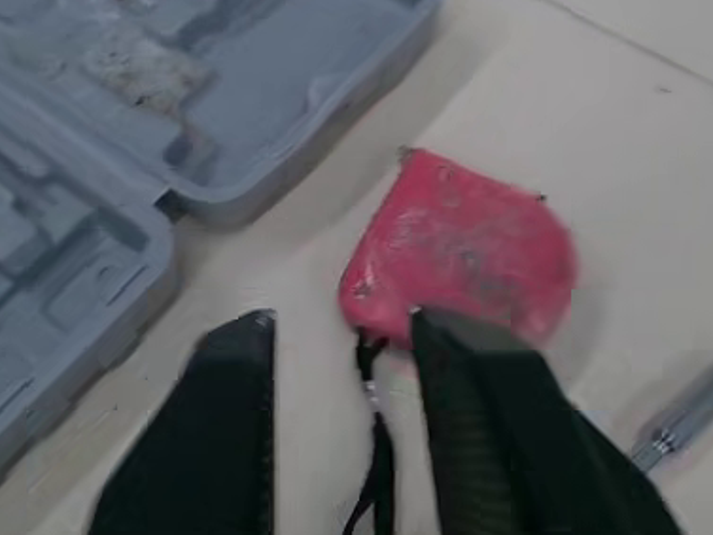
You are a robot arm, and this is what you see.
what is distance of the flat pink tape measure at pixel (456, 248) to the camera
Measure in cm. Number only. 21.2
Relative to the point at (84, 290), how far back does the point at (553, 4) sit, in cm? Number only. 7.4
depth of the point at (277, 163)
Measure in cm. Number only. 22.0
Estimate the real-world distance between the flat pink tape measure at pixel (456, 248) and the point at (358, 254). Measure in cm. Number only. 2.7
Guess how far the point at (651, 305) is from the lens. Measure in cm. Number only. 21.6
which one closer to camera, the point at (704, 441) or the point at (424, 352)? point at (424, 352)
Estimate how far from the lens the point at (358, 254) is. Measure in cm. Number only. 21.2
